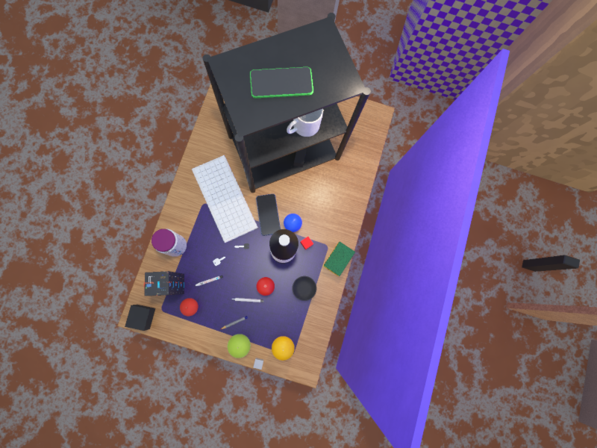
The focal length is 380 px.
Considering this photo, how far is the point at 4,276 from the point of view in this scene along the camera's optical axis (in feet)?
6.368

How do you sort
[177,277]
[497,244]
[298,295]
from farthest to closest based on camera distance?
[497,244], [298,295], [177,277]

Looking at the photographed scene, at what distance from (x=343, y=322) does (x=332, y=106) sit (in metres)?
1.187

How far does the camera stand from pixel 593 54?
4.169 ft

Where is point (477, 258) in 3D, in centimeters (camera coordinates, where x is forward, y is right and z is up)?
(208.0, 97.9, -19.0)

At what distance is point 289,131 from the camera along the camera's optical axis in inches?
44.52

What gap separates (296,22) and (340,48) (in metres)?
1.261

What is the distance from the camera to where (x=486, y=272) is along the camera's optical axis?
6.789ft

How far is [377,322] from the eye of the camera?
1.452 metres

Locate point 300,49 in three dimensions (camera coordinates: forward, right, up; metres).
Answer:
(0.968, 0.005, 0.444)

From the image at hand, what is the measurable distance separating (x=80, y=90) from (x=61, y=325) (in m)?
1.276

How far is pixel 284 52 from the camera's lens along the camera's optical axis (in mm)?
965

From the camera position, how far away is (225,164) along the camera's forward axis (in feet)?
4.583

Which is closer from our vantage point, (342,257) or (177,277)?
(177,277)

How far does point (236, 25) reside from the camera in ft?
7.385

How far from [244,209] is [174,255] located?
291mm

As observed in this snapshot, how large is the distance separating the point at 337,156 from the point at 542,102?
0.916m

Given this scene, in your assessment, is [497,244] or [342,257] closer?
[342,257]

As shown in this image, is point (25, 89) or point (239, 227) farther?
point (25, 89)

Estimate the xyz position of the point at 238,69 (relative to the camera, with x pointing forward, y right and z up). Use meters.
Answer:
(0.950, -0.150, 0.385)

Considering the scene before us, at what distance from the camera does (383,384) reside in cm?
117.2

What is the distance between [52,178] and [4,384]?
3.459 ft

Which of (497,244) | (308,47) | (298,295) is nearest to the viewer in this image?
(308,47)
